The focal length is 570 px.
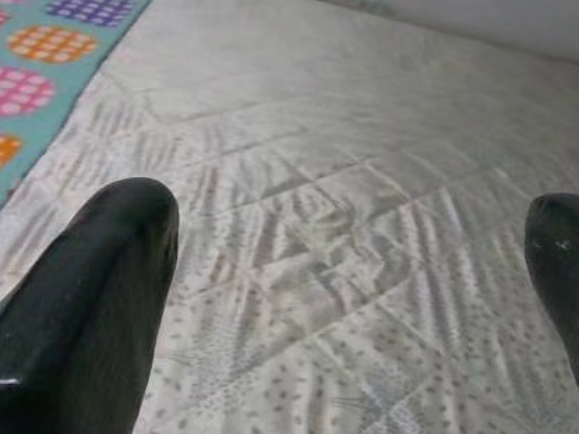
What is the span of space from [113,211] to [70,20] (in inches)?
37.67

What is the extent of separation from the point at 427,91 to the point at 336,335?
0.637m

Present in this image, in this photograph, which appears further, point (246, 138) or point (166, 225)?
point (246, 138)

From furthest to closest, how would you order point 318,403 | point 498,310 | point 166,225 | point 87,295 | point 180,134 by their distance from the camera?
point 180,134 → point 498,310 → point 318,403 → point 166,225 → point 87,295

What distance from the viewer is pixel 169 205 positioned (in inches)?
3.85

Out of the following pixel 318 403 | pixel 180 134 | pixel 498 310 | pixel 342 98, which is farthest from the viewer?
pixel 342 98

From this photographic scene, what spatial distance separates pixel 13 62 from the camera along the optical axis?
0.790m

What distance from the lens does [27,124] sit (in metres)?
0.689

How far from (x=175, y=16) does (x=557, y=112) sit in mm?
771

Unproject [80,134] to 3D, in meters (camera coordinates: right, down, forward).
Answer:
(-0.256, -0.101, 0.698)

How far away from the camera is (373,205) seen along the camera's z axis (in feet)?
2.337

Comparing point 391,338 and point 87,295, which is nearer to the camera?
point 87,295

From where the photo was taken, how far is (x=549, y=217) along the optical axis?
0.091 m

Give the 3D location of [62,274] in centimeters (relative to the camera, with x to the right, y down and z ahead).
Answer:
(-2.8, 0.7, 7.1)

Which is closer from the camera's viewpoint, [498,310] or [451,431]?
[451,431]

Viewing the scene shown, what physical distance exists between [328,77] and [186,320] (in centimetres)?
59.2

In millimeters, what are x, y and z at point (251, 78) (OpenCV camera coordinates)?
(-61, -225, 912)

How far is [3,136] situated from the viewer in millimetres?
663

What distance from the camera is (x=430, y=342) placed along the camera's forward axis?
21.87 inches

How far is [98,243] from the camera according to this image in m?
0.077

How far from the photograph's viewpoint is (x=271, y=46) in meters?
1.030

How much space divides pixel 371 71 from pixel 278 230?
524 millimetres

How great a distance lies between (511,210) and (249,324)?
44.0 centimetres
